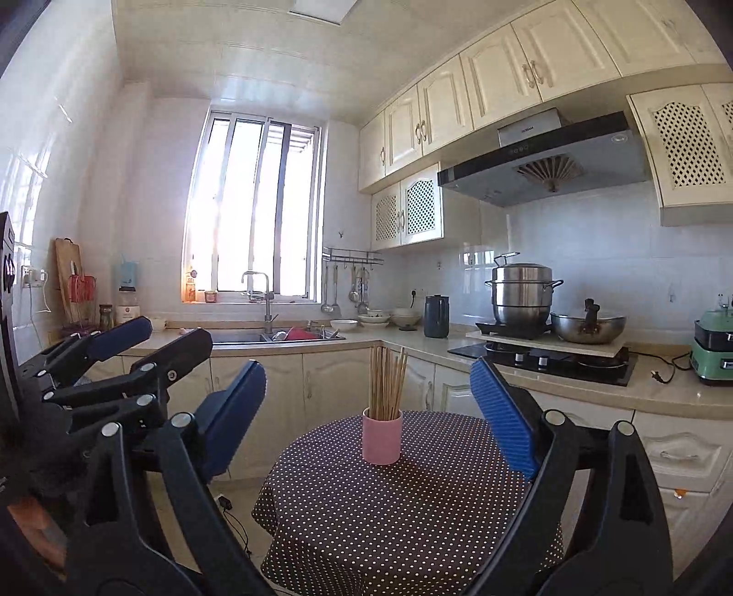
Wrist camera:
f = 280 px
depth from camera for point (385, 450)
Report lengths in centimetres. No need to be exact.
Approximately 47 cm.

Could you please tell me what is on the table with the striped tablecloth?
The tablecloth is dotted, not striped; a pink cup of sticks is on it.

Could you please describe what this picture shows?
A kitchen with cream cabinets, a sink below a bright window, a stove with pots under a range hood, and a round cloth-covered table in front, seen between black gripper arms with blue pads.

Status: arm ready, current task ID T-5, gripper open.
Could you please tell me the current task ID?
T-5

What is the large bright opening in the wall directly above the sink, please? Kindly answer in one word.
Window

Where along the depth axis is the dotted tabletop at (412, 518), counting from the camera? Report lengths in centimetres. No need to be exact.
Approximately 31 cm.

